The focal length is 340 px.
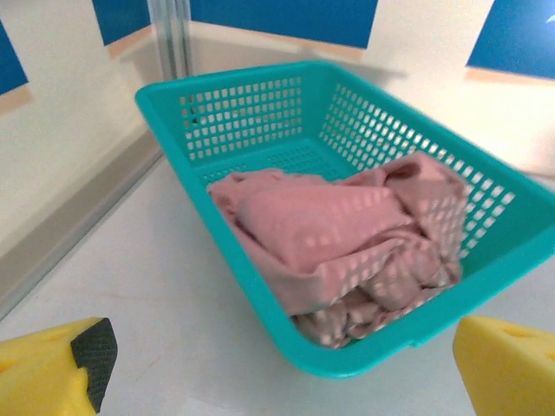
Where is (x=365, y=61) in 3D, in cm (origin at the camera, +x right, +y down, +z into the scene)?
(11.5, -19.1, 44.6)

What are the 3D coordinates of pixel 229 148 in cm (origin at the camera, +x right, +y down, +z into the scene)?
(-6.3, -7.6, 44.0)

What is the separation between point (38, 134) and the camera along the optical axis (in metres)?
0.327

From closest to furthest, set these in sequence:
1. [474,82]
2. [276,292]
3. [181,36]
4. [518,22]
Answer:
[276,292]
[518,22]
[474,82]
[181,36]

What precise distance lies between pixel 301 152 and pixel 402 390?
1.007ft

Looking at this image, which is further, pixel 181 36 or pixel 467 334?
pixel 181 36

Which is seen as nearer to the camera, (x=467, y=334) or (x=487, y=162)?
(x=467, y=334)

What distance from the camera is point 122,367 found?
0.821 ft

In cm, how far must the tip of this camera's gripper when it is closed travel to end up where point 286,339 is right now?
8.0

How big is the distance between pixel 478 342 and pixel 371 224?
0.182 meters

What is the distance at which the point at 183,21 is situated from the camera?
47.2 centimetres

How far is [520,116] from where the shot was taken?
1.429ft

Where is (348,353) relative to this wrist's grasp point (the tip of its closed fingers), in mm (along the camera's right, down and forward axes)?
(33, 36, 72)

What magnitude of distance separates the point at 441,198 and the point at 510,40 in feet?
0.818

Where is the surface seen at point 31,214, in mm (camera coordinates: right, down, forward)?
(-248, 7, 340)

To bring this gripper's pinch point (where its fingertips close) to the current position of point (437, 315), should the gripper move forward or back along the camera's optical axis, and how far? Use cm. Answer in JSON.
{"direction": "forward", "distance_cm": 9.2}

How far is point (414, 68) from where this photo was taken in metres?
0.435

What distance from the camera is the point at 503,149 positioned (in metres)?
0.468

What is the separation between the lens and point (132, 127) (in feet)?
1.514

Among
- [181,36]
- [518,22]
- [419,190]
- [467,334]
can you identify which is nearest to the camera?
[467,334]

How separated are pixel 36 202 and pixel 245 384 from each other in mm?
275

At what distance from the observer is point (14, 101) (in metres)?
0.298

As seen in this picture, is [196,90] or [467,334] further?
[196,90]

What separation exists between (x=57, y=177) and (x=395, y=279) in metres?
0.352

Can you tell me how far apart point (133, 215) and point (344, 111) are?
0.924ft

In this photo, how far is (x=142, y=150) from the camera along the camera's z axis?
1.621 feet

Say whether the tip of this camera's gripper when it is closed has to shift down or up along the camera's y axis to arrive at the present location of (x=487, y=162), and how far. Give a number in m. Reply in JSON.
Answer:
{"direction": "up", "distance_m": 0.075}
